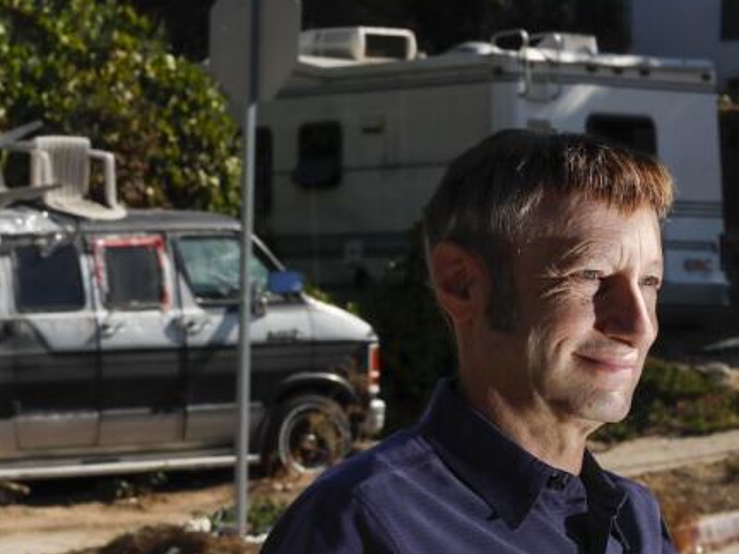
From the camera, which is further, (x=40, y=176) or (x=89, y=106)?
(x=89, y=106)

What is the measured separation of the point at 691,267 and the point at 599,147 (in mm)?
21012

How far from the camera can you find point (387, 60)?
24.3m

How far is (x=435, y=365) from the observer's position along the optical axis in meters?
20.8

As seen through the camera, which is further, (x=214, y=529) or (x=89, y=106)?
(x=89, y=106)

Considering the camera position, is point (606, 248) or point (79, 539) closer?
point (606, 248)

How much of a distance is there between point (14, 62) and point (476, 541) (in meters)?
18.6

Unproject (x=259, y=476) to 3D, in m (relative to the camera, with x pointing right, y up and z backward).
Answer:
(-0.80, -1.44, -17.65)

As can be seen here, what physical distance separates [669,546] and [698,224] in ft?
69.2

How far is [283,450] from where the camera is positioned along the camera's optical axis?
17437 millimetres

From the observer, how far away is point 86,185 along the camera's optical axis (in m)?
17.5

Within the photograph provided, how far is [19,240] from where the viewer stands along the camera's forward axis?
16480 millimetres

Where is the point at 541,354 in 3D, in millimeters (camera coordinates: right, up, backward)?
(203, -92, -2889)

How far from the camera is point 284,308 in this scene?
1771 centimetres

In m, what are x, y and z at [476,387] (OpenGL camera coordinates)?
(0.13, -0.13, -2.91)

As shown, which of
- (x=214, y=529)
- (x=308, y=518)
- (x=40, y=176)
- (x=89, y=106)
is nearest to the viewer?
(x=308, y=518)

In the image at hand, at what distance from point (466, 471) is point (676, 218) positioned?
21.1m

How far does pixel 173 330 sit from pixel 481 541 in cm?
1433

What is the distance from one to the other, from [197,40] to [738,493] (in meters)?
21.7

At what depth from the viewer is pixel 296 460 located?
1750 cm

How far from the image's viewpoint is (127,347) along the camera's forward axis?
1677 centimetres

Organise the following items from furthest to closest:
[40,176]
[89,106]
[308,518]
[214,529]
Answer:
[89,106], [40,176], [214,529], [308,518]

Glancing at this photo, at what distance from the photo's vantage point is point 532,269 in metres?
2.88
